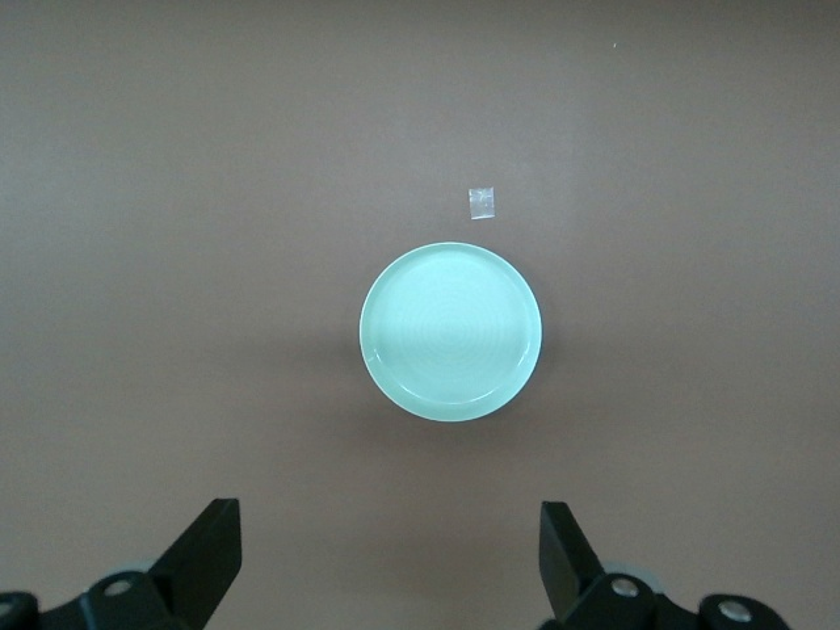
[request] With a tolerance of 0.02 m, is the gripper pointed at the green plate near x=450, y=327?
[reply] no
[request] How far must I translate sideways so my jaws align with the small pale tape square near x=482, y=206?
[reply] 6.8 cm right, roughly.
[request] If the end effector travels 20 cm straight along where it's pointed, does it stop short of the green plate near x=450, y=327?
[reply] yes
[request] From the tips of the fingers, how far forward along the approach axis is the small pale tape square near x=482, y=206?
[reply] It's 36.1 cm.
